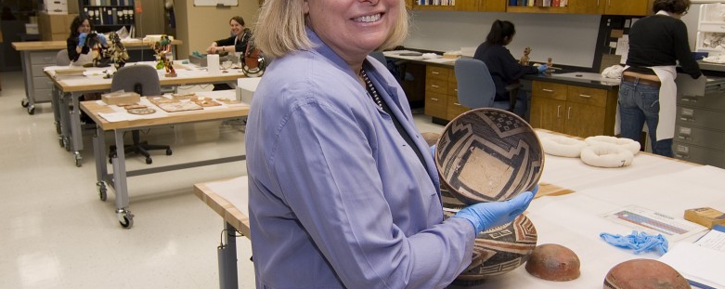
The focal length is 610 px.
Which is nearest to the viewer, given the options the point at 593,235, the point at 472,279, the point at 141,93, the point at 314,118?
the point at 314,118

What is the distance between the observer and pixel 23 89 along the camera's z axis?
30.3ft

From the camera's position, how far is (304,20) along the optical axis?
1.04 metres

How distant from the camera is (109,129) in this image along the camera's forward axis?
361 centimetres

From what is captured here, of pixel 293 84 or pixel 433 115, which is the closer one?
pixel 293 84

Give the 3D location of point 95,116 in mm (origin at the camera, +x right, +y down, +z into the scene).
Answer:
(-1669, -175, 3830)

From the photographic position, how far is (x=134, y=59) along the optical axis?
8145 millimetres

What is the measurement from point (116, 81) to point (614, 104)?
4017 mm

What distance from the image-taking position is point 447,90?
6517mm

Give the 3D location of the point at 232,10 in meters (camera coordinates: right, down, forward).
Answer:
(-2.34, -2.41, 11.00)

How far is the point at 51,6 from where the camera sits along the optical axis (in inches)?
368

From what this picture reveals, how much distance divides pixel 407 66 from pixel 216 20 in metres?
4.88

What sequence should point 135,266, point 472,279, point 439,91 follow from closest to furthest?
point 472,279, point 135,266, point 439,91

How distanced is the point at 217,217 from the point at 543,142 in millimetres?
2197

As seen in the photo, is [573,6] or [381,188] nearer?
[381,188]

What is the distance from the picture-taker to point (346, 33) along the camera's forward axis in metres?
1.02

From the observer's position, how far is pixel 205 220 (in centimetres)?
386

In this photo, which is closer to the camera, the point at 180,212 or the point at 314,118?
the point at 314,118

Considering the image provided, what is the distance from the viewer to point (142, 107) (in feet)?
13.2

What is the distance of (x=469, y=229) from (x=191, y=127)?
230 inches

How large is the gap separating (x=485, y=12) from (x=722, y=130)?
304cm

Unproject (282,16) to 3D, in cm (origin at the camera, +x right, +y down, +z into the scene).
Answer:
(-14, -22, 104)

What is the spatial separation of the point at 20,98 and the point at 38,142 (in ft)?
10.4
